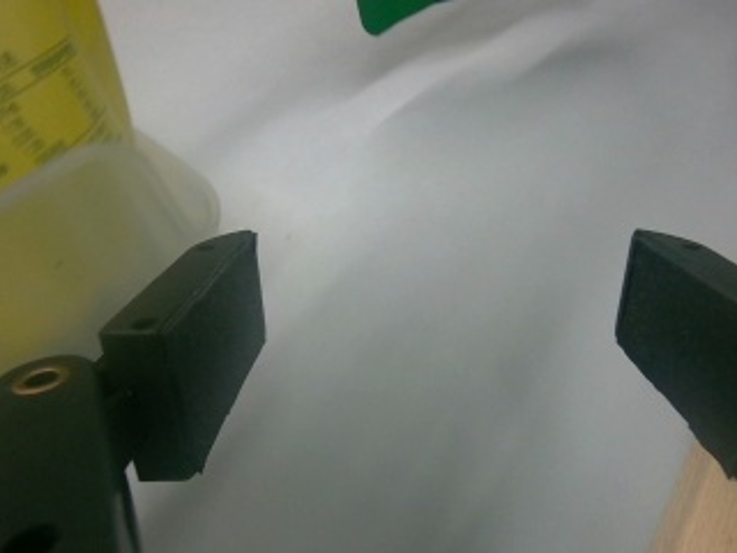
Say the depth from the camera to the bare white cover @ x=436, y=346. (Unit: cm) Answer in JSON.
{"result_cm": 16.7}

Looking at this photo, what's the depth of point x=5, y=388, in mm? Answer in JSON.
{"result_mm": 70}

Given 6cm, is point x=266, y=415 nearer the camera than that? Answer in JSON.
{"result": false}

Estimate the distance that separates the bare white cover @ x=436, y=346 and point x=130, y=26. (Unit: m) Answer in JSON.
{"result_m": 0.308}

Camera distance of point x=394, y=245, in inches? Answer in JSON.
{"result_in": 7.7}

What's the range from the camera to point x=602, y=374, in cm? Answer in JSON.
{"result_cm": 15.4}

